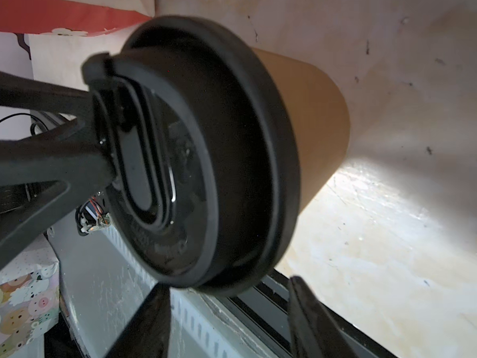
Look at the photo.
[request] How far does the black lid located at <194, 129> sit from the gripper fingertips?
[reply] That's about 0.062 meters.
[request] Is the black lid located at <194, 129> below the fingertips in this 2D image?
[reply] No.
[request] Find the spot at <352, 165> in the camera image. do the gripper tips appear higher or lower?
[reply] The gripper tips are lower in the camera image.
